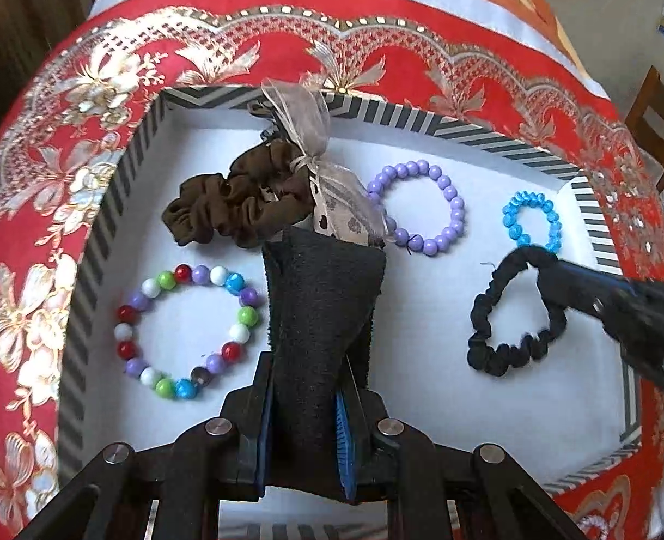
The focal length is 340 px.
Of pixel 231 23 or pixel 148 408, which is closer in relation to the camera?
pixel 148 408

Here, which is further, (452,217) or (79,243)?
(452,217)

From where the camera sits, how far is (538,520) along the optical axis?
0.046m

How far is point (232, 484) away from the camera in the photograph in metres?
0.062

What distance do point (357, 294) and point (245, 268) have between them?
71 millimetres

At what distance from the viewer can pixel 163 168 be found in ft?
0.582

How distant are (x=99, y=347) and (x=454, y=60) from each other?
0.360 meters

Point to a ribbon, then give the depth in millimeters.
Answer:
(340, 199), 162 millimeters

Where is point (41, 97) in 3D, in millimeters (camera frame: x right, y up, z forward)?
(-263, 168, 192)

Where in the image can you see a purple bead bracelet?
(420, 206)

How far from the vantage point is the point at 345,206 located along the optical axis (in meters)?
0.160

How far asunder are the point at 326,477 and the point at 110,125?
0.864ft

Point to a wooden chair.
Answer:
[662,124]

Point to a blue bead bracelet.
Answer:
[531, 220]

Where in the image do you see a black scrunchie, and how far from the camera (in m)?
(512, 321), 0.187 m

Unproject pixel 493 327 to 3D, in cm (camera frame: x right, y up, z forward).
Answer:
(9.7, -3.3, 18.3)

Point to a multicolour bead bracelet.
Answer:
[188,331]

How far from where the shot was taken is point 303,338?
104 millimetres

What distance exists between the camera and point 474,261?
0.198 metres

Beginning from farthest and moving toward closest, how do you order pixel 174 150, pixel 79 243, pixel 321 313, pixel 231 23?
1. pixel 231 23
2. pixel 174 150
3. pixel 79 243
4. pixel 321 313

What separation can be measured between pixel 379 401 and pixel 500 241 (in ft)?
0.543

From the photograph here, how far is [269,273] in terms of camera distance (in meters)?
0.125

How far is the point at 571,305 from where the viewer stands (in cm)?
13.1
